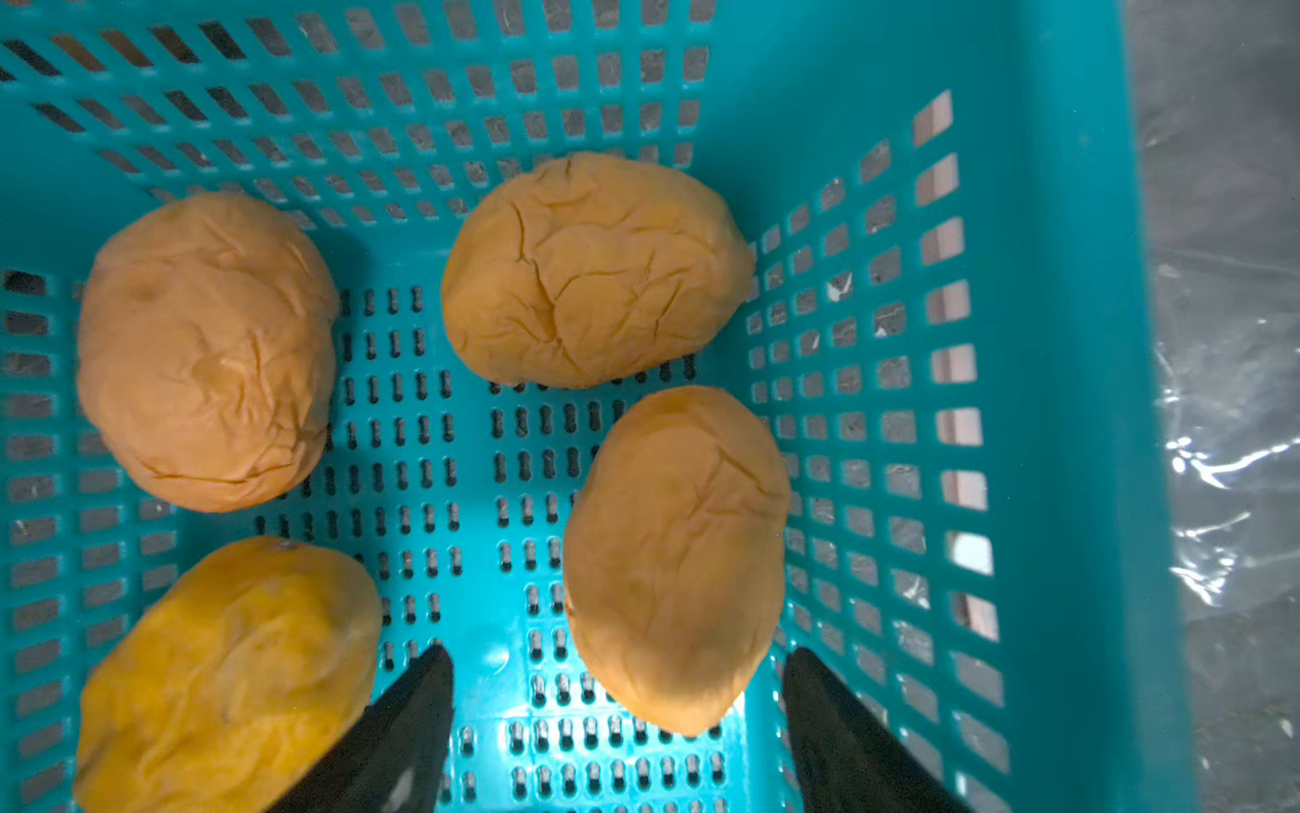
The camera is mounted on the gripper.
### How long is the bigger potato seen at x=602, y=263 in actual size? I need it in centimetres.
8.3

